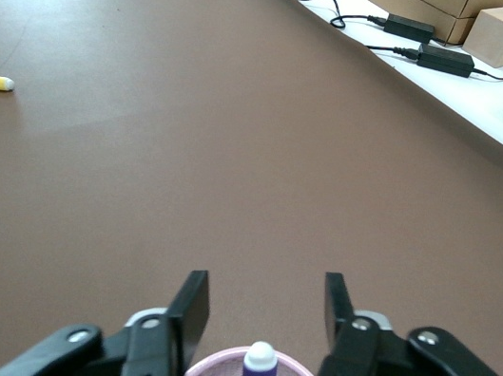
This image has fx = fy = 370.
### Find: distance between gripper tips and the purple pen. Roughly is fine.
30 mm

